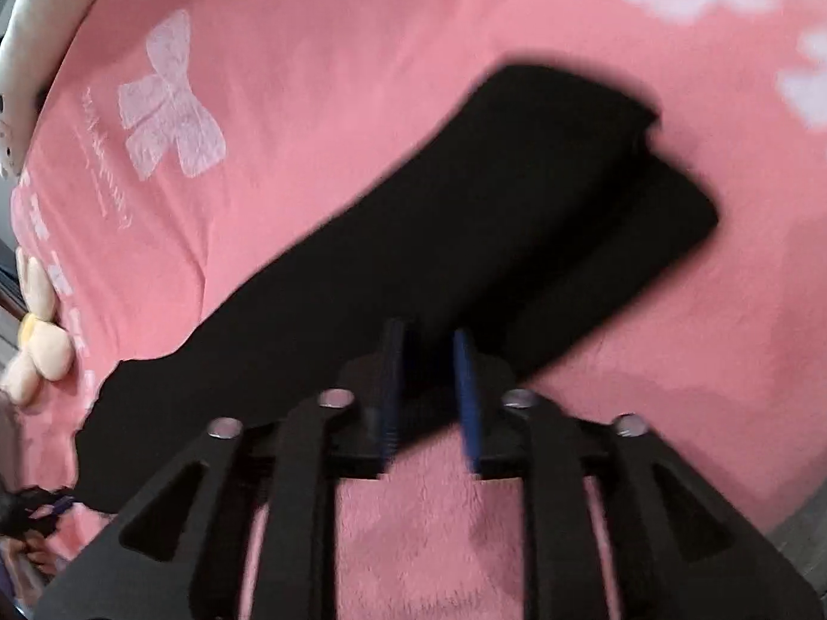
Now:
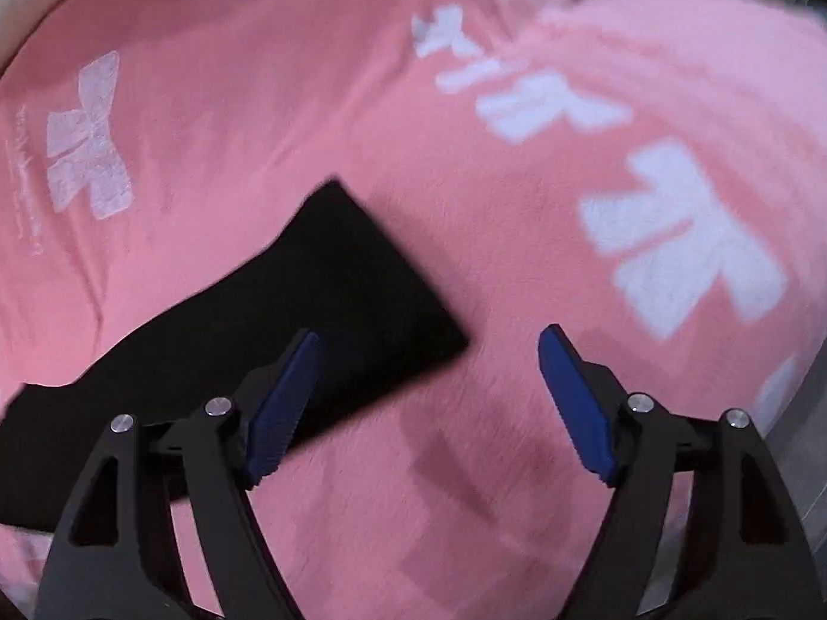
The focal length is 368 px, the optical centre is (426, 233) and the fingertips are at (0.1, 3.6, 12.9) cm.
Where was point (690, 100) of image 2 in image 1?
out of view
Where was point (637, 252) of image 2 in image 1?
out of view
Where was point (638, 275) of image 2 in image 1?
out of view
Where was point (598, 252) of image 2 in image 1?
[812, 126]
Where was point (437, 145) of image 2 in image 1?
[595, 29]
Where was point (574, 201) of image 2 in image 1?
[772, 78]
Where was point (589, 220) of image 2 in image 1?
[793, 95]
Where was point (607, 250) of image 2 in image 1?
[820, 124]
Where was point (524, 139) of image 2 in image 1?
[694, 20]
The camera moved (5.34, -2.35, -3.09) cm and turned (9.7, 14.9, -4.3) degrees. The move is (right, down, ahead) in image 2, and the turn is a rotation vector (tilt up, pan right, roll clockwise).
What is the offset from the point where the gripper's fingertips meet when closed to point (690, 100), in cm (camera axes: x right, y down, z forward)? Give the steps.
Match in image 1: out of view, so can't triangulate
Depth ~ 20.3 cm
Right of the camera ~ 19.2 cm
Down from the camera ~ -9.7 cm
Offset = (right, down, depth) - fingertips = (19.2, -9.7, 20.3) - (0.1, 3.6, 12.9) = (19.1, -13.3, 7.4) cm
Would the fingertips close on that exact spot? no
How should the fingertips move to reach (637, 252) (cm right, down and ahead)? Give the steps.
Match in image 1: out of view, so can't triangulate
Depth ~ 14.3 cm
Right of the camera ~ 9.3 cm
Down from the camera ~ 0.8 cm
Offset = (right, down, depth) - fingertips = (9.3, 0.8, 14.3) - (0.1, 3.6, 12.9) = (9.2, -2.8, 1.4) cm
Would the fingertips close on that exact spot? no
